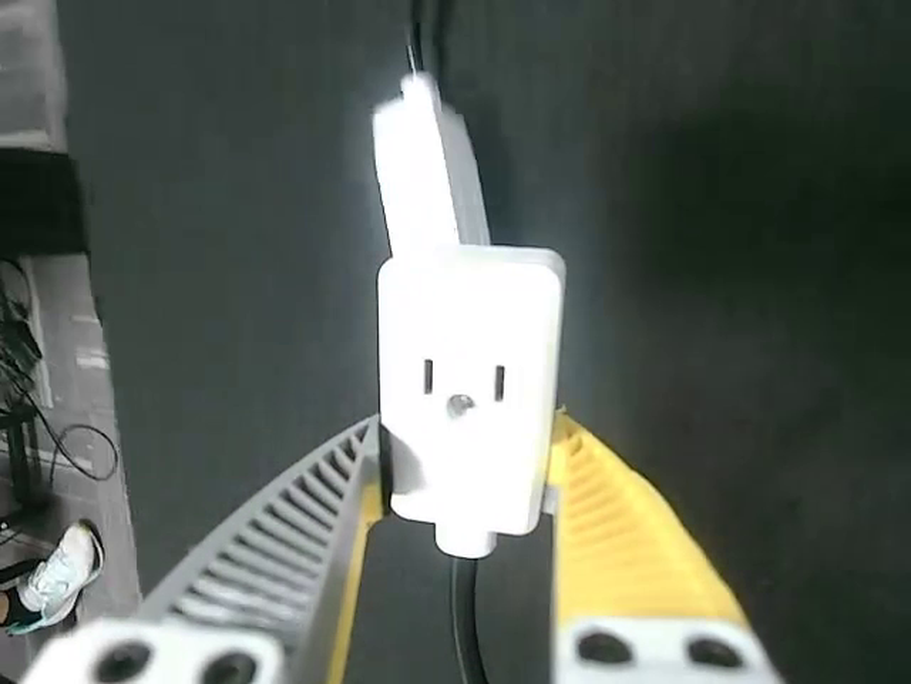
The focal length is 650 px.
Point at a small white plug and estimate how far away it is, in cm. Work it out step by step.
Location: (470, 314)
Opposite edges: (380, 401), (554, 401)
Apparent span = 554 - 380 = 174 px
True span ≈ 3.2 cm
Depth = focal length * true span / apparent span = 650 * 3.2 / 174 = 12.0 cm
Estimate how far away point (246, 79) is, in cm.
22.0
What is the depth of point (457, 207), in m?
0.17
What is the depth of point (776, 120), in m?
0.16
